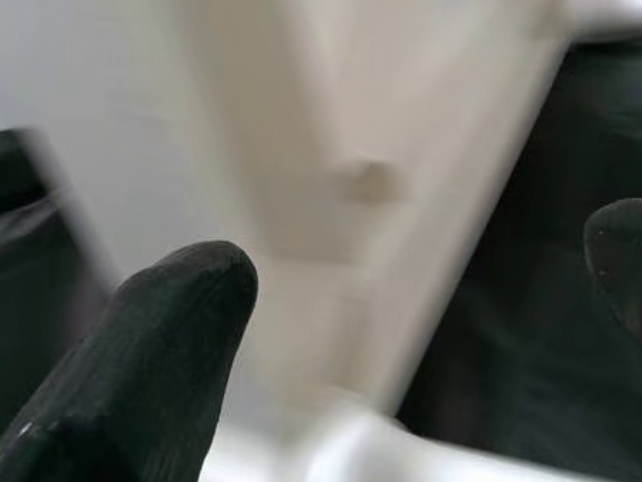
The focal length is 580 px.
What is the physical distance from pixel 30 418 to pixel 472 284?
0.681 ft

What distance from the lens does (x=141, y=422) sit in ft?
0.220

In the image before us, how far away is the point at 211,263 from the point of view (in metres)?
0.090

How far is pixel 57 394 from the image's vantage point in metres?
0.065

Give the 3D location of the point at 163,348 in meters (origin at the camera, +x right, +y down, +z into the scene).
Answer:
(-0.019, 0.013, 0.072)

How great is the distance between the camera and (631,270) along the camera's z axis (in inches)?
3.32

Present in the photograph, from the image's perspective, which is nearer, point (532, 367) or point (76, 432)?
point (76, 432)

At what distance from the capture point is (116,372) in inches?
2.63

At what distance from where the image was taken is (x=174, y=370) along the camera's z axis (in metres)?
0.073

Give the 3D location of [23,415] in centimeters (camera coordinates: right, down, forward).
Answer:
(-3.2, 1.9, 6.6)

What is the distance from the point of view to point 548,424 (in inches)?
6.99

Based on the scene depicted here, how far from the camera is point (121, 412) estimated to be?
0.211 feet

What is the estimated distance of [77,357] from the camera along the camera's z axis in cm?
7.1

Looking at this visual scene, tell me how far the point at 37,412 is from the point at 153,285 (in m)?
0.022

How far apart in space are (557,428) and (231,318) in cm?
12.9

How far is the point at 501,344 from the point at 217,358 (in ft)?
0.502

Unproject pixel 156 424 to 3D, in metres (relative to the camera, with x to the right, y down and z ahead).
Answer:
(-0.019, 0.021, 0.069)
